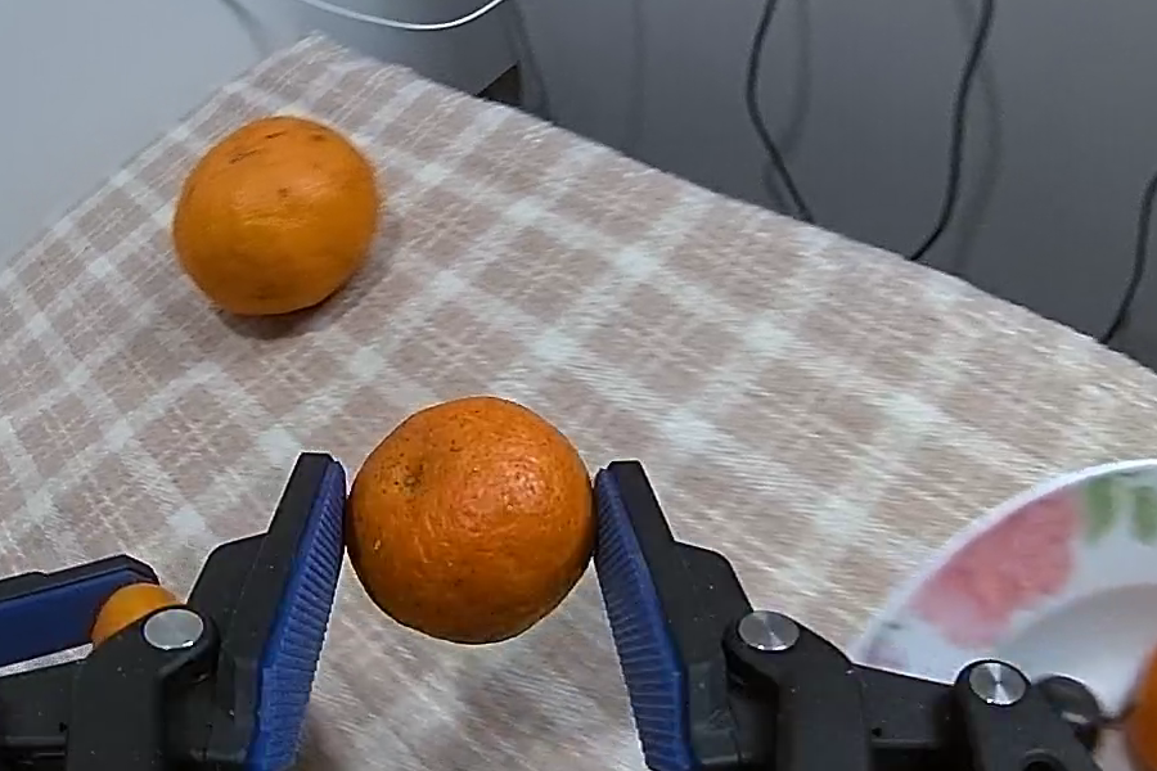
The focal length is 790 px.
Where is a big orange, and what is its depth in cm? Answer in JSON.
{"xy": [472, 514], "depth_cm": 10.5}
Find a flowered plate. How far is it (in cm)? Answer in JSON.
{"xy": [1080, 572], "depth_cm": 12.3}
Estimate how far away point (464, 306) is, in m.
0.256
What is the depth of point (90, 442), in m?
0.258
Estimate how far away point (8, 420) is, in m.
0.277
